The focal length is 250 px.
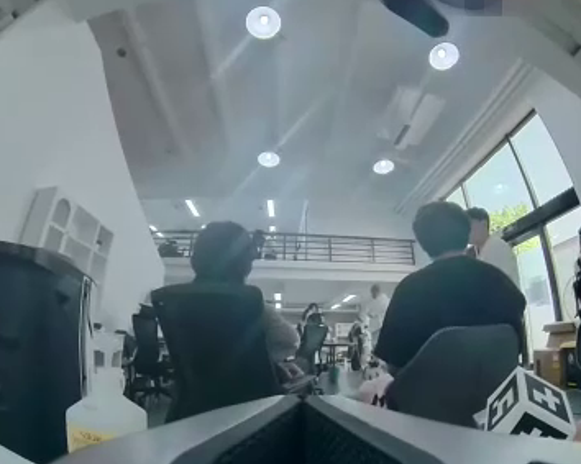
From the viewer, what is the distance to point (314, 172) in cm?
621.5

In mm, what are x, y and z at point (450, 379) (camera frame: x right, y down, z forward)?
(431, 385, 509)

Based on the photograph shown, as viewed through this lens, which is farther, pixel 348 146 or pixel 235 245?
pixel 348 146

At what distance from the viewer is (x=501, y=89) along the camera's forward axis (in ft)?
10.482

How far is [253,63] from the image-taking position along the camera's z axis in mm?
4358

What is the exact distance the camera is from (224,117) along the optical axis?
525.9cm

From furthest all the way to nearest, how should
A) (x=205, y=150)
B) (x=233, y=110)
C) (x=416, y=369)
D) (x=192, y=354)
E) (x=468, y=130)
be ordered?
(x=205, y=150) → (x=233, y=110) → (x=468, y=130) → (x=192, y=354) → (x=416, y=369)

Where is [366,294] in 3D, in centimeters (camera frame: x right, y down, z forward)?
(197.9, 159.0, 604.8)

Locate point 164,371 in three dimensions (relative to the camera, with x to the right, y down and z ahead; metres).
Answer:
(-1.631, 1.713, 2.643)

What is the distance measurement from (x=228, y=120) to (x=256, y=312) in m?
5.526

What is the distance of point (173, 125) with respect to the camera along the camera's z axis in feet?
17.603

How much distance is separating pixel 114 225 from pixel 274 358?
9.536ft

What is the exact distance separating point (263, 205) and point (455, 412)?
6565mm

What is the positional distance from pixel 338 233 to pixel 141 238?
4629mm

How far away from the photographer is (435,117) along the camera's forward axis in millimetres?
4405

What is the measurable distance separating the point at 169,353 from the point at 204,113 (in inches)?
218.72

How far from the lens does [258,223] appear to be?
23.298 ft

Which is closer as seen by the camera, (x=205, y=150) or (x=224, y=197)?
(x=205, y=150)

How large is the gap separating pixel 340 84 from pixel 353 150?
155.4cm

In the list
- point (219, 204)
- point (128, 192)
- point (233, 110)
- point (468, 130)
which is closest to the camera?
point (128, 192)

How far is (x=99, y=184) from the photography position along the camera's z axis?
7.824ft

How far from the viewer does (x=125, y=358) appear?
2.261 meters

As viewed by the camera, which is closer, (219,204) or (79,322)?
(79,322)
